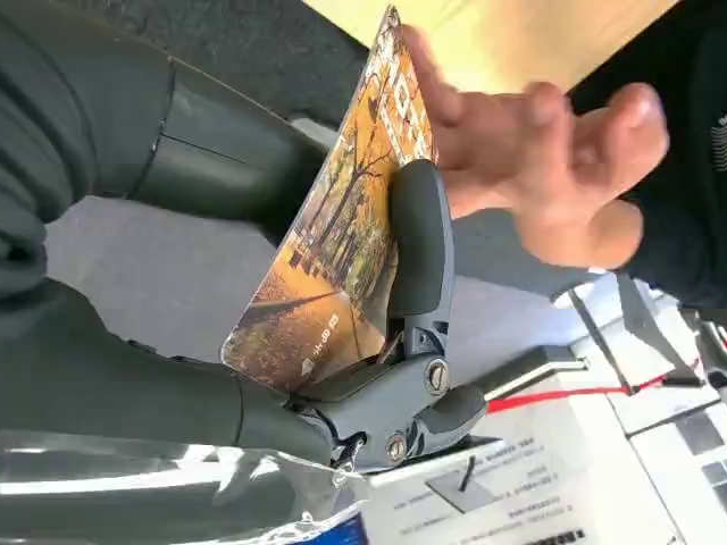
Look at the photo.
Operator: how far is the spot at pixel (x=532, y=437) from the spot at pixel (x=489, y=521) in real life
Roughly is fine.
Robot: They're about 104 centimetres apart.
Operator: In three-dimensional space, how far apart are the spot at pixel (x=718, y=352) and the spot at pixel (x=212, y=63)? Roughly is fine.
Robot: Best guess: 186 centimetres.
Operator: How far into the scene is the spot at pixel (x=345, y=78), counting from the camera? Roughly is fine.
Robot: 144 centimetres.
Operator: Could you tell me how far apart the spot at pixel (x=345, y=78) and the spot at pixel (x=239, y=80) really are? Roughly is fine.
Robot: Around 31 centimetres.
